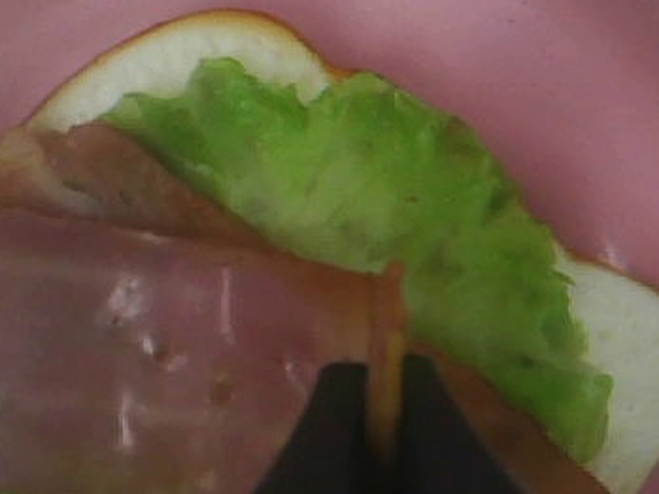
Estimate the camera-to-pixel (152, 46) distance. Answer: around 158mm
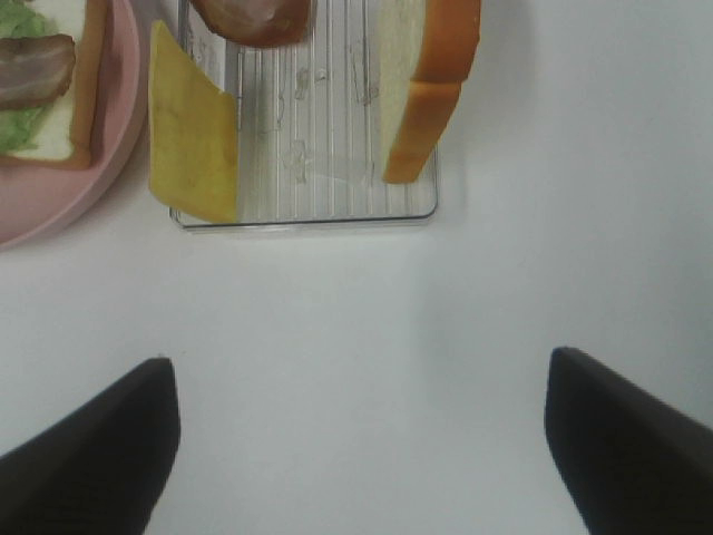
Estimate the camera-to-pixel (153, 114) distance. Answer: around 252mm
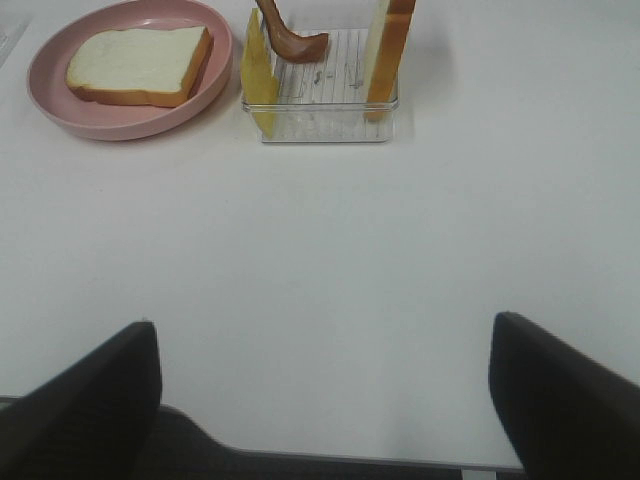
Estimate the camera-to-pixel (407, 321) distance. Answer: around 346mm
